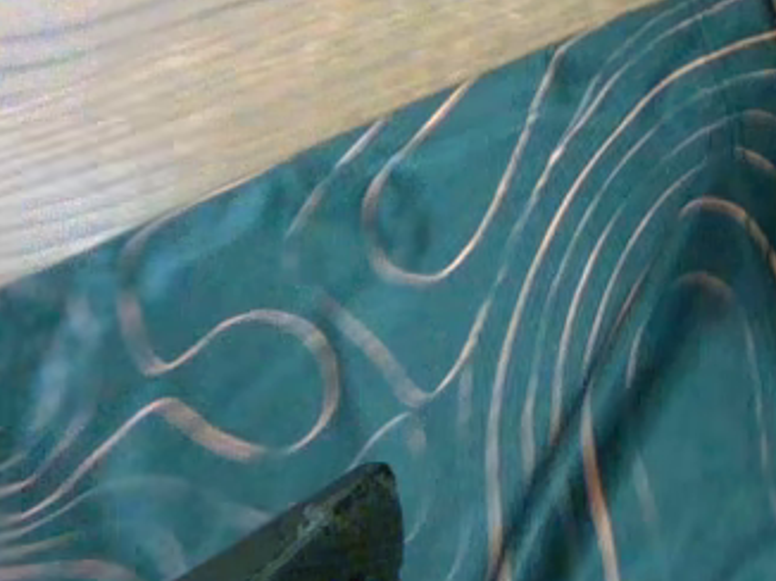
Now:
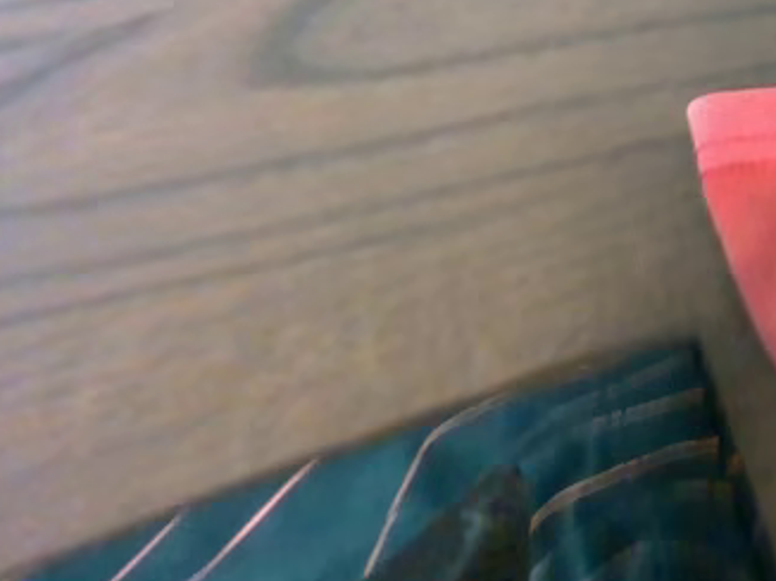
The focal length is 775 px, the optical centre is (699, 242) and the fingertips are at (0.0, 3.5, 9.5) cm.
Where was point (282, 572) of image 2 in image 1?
[461, 147]
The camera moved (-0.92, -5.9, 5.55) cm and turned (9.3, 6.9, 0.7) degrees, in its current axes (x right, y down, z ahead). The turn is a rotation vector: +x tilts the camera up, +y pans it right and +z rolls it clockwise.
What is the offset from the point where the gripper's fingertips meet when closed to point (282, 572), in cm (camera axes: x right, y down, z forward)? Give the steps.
Match in image 1: (461, 147)
Lens distortion: small
Corrected for the turn = (461, 147) rotated by (-9.3, -6.9, -0.7) degrees = (356, 276)
Parallax in y = 276 - 572 = -296 px
Pixels from centre = 276 - 242 = 34 px
Depth = (focal length * move down - pixels from centre * move ahead) / parallax = (775 * (-5.9) - 34 * 5.55) / (-296) = (-4572.5 - 188.7) / (-296) = -4761.2 / (-296) = 16.1 cm
Right of the camera: about -8.8 cm
Down from the camera: about 7.0 cm
Offset = (right, down, depth) - fingertips = (-8.8, 7.0, 16.1) - (0.0, 3.5, 9.5) = (-8.8, 3.5, 6.6) cm
Between the fingers? no
